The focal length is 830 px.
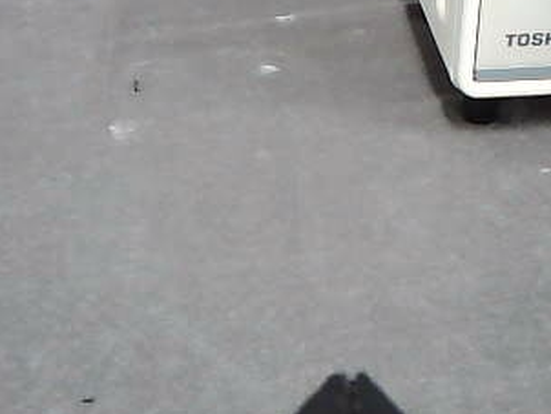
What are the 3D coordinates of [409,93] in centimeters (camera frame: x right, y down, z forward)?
(7.3, -6.2, 44.7)

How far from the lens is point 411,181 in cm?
37.6

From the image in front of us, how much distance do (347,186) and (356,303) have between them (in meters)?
0.081

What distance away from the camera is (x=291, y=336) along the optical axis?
0.294m

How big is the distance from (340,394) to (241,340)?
6.98 inches

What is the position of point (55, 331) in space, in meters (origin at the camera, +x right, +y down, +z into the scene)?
(-0.078, 0.045, 0.304)

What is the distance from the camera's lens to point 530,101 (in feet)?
1.420

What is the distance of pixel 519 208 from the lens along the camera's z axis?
353mm

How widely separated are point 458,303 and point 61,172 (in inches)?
7.76

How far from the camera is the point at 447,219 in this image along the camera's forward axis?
350 millimetres

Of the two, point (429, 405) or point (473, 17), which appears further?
point (473, 17)

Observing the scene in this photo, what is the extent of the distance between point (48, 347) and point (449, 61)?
0.231 metres

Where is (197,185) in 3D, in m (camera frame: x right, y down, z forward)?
(-0.035, -0.010, 0.381)

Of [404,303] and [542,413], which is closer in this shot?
[542,413]

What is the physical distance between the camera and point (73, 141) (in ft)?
1.371

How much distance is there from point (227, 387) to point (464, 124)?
0.676ft

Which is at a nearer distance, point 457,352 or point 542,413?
point 542,413

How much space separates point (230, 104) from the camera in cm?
44.5

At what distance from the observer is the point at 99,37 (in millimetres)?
524

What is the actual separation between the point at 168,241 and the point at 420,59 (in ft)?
0.698

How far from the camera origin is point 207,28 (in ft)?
1.747

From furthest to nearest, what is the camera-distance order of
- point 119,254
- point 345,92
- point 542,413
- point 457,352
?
1. point 345,92
2. point 119,254
3. point 457,352
4. point 542,413

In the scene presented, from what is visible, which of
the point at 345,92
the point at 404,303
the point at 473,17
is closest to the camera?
the point at 404,303
